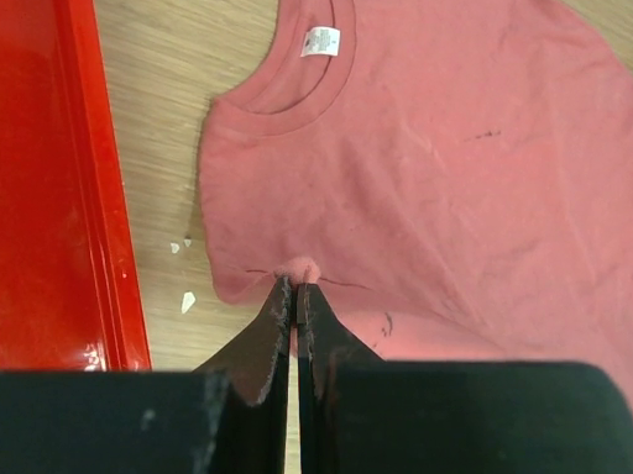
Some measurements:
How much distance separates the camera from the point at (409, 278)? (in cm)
I'd say 44.5 centimetres.
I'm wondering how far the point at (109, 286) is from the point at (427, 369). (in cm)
26.9 centimetres or so.
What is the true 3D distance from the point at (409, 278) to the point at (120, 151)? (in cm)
That's roughly 26.6 centimetres.
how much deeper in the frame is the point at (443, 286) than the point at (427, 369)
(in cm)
Roughly 42.7 centimetres.
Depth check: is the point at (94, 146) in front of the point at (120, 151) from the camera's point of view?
Yes
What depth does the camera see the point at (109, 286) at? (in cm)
Estimated at 27.2 centimetres.
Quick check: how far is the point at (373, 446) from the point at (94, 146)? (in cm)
It comes to 27.3 centimetres.
